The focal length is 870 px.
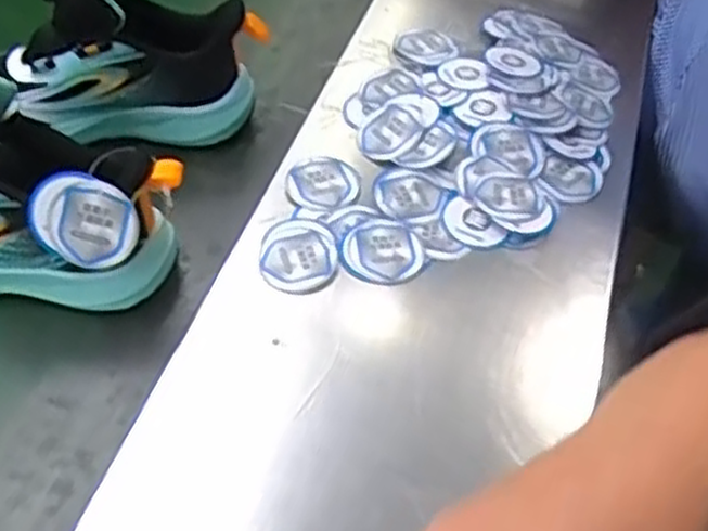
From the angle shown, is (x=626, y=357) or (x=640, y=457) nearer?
(x=640, y=457)

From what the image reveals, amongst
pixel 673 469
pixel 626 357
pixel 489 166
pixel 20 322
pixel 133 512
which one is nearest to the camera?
pixel 673 469

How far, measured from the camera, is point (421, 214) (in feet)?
1.86

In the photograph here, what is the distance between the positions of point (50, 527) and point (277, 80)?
0.38 meters

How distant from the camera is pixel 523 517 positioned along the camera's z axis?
24.4 cm

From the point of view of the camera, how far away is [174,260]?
1.759 feet

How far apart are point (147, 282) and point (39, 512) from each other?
0.14 meters

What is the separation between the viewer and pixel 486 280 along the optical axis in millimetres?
541

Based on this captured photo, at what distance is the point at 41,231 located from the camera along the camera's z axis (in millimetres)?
478

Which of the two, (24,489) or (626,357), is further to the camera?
(626,357)

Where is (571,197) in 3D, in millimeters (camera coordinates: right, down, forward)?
(148, -46, 587)

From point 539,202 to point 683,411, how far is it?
33.9cm

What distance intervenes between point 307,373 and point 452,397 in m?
0.08

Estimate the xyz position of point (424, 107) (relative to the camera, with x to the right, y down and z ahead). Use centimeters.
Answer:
(5.0, -11.3, 61.7)

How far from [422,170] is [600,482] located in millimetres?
367

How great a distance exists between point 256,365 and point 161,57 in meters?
0.22

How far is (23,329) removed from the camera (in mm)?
519

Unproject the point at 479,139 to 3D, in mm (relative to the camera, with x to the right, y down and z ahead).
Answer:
(88, -89, 606)

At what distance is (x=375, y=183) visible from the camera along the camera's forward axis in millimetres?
580

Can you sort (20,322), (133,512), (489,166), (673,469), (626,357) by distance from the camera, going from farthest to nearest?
(626,357), (489,166), (20,322), (133,512), (673,469)

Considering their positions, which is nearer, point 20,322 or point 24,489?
point 24,489

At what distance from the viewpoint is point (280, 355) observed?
495 millimetres

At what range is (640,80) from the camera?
70.7cm
